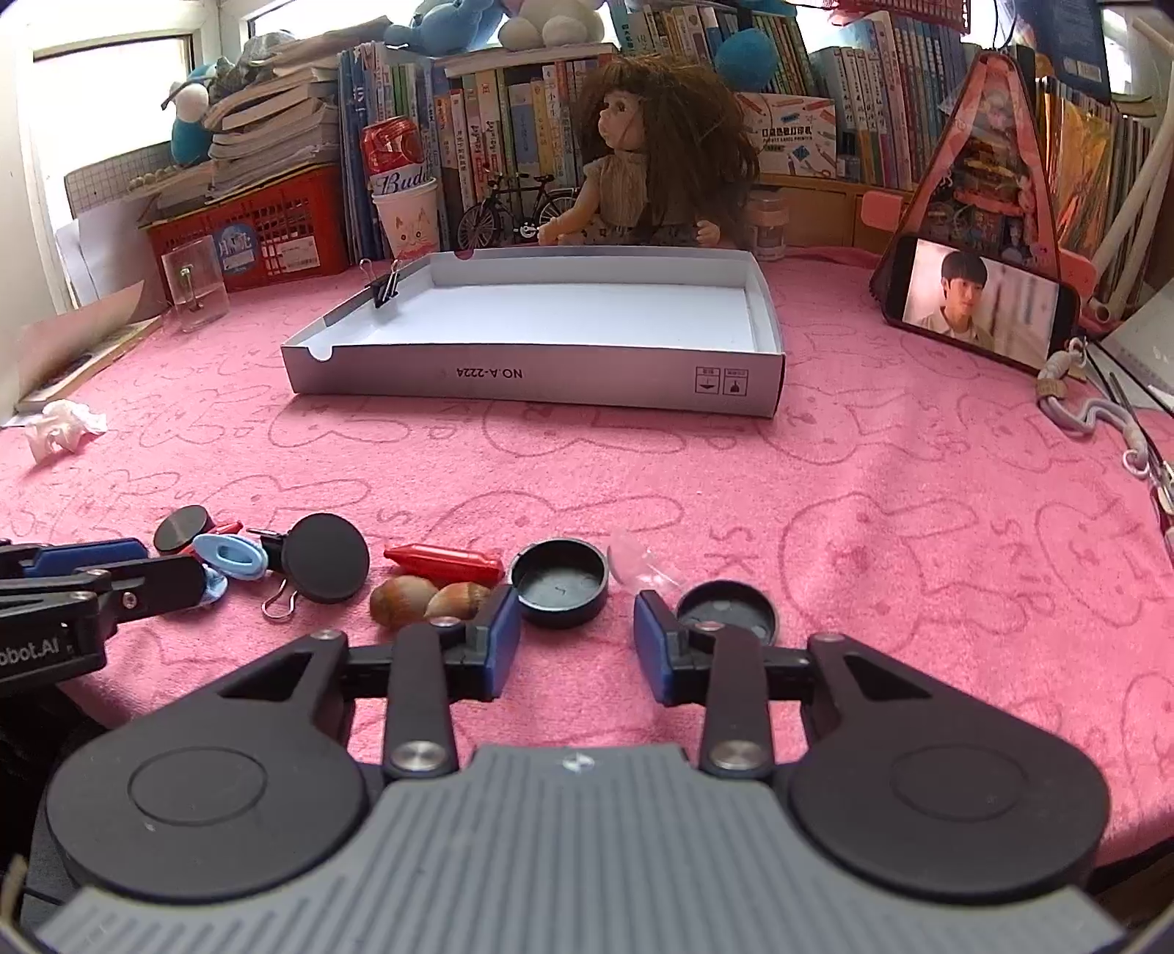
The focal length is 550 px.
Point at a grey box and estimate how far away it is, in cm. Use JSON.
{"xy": [679, 329], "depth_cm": 36.9}
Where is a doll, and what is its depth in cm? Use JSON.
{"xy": [670, 160], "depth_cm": 44.0}
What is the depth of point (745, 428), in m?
0.265
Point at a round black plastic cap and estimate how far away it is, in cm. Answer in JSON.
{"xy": [560, 577], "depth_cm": 17.4}
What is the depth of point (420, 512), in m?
0.226
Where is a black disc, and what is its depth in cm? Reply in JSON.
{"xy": [323, 551], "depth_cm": 18.2}
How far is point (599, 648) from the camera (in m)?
0.167
